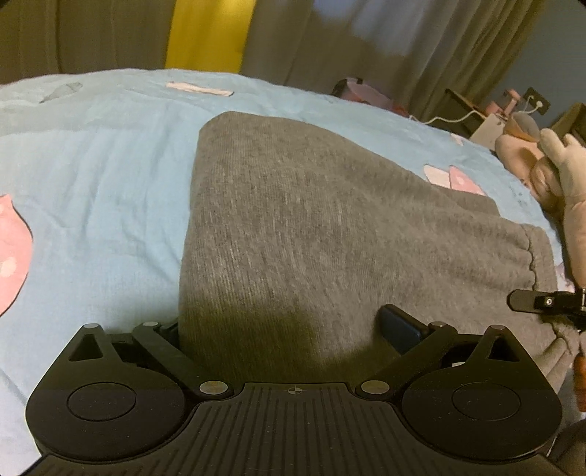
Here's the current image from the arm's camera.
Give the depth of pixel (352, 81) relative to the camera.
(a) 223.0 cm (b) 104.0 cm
b
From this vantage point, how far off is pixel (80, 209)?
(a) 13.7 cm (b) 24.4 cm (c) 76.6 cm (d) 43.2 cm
a
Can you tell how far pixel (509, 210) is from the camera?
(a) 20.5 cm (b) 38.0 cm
b
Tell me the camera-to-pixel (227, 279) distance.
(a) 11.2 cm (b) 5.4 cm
a
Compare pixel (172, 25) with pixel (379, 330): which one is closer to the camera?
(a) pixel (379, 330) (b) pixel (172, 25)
a
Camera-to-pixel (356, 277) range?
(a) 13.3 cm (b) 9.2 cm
a
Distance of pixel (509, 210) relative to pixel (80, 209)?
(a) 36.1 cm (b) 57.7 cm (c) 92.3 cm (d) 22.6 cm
b
